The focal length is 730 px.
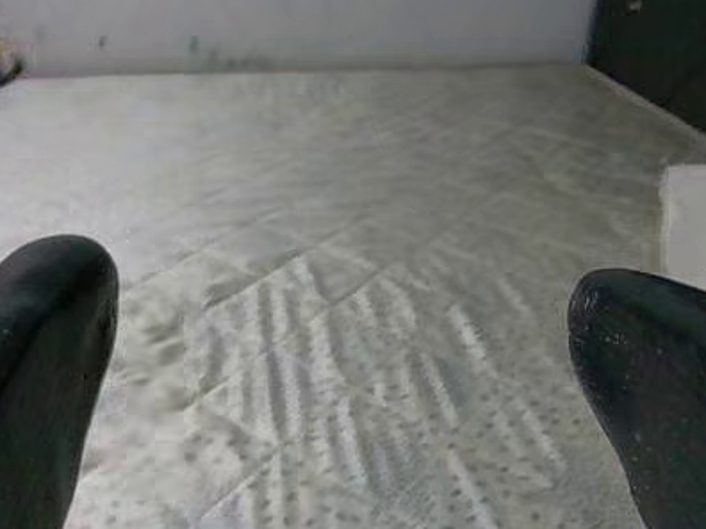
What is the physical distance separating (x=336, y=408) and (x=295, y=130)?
2.122 feet

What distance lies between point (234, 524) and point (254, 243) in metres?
0.399

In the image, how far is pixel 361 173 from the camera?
1040 mm

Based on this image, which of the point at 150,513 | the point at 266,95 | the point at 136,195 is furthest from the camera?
the point at 266,95

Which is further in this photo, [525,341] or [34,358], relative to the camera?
[525,341]

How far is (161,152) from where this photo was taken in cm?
107.0

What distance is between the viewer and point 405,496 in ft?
1.818

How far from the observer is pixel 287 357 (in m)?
0.685

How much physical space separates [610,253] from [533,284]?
0.130m

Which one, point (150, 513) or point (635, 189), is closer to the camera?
point (150, 513)

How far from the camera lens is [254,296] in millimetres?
765

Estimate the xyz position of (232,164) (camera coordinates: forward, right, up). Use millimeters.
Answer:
(1044, -178, 146)

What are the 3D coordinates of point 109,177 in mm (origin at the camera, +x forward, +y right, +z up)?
(991, -343, 123)

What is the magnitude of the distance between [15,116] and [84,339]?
1239 millimetres

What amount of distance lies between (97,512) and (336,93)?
96.5cm

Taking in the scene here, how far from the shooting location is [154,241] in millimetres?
851

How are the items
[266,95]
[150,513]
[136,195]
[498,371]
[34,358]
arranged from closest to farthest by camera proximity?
[34,358]
[150,513]
[498,371]
[136,195]
[266,95]

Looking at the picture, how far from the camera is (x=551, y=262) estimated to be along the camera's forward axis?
2.817ft

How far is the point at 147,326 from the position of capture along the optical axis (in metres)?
0.714

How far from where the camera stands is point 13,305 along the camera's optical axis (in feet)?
0.247

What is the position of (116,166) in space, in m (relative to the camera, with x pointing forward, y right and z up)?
(1.026, -0.345, 0.142)

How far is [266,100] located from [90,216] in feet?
1.622

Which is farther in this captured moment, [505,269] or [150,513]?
[505,269]
